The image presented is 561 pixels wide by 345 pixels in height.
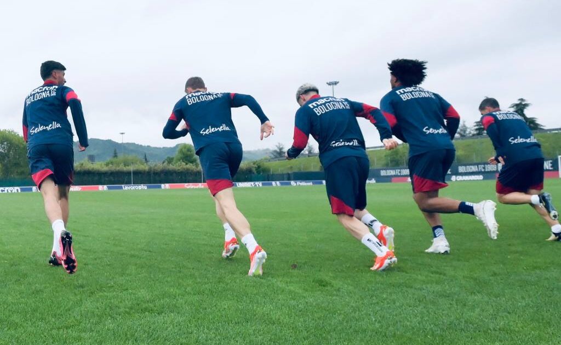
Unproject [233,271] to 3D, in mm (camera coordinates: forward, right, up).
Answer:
(4691, -434, -914)

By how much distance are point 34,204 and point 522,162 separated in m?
16.2

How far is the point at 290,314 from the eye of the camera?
10.2 feet

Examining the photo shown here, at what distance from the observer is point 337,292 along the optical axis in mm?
3725

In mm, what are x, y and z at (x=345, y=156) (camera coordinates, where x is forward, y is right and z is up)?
(4953, 636, 156)

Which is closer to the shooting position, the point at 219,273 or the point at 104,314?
the point at 104,314

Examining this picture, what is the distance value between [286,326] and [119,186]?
55.7m

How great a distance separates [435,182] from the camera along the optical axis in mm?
5695

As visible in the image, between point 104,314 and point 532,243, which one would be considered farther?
point 532,243

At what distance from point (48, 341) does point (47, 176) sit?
9.14 ft

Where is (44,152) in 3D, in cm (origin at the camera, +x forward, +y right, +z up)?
(517, -242, 20)

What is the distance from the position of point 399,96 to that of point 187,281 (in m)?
3.19

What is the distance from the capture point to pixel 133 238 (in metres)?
7.32

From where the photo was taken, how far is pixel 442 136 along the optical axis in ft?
18.9

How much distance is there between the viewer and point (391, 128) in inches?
224

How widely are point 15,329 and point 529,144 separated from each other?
6.38 metres

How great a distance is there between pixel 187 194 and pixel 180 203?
10067 mm

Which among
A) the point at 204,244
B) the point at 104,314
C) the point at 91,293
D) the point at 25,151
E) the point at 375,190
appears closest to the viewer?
the point at 104,314

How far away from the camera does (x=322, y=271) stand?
4566 mm

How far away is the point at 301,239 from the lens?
717 cm

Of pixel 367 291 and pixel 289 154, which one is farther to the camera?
pixel 289 154

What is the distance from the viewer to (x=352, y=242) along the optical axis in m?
6.78

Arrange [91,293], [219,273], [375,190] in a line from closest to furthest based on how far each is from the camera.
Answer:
1. [91,293]
2. [219,273]
3. [375,190]
